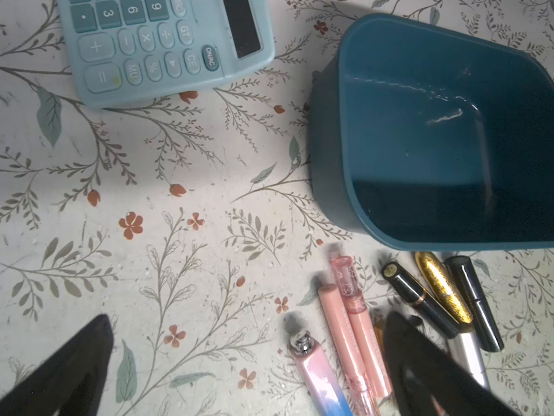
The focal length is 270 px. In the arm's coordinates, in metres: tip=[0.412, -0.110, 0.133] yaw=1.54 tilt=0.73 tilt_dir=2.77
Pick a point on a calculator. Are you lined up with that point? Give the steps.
Calculator: at (159, 12)
Going straight down, the gripper lands at: (200, 278)
Gap right in the image ≈ -0.041 m
Gap up in the image ≈ 0.180 m
Image right, in the arm's axes = (cos(yaw), sin(yaw)) = (cos(1.54), sin(1.54)) = (0.031, 1.000)
Image up, in the arm's axes = (-sin(yaw), cos(yaw)) = (-1.000, 0.031)
Move = gap right * image right + gap up * image up = -0.041 * (0.031, 1.000) + 0.180 * (-1.000, 0.031) = (-0.181, -0.035) m
New position = tip + move = (0.412, -0.110) + (-0.181, -0.035) = (0.231, -0.145) m
Length of the move = sqrt((-0.181)^2 + (-0.035)^2) = 0.184 m
Lined up (within 0.02 m)? 0.184 >= 0.02, so no
